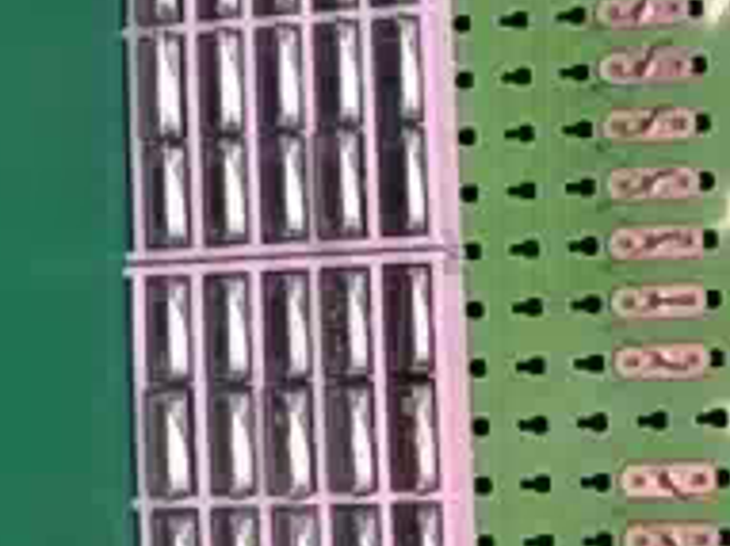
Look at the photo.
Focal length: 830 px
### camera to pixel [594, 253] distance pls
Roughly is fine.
70 centimeters.

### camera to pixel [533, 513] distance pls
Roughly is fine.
68 centimeters.

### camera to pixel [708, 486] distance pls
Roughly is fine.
65 centimeters.

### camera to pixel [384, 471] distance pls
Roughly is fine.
56 centimeters.

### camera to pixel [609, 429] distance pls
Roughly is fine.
67 centimeters.

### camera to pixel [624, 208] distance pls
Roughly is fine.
67 centimeters.

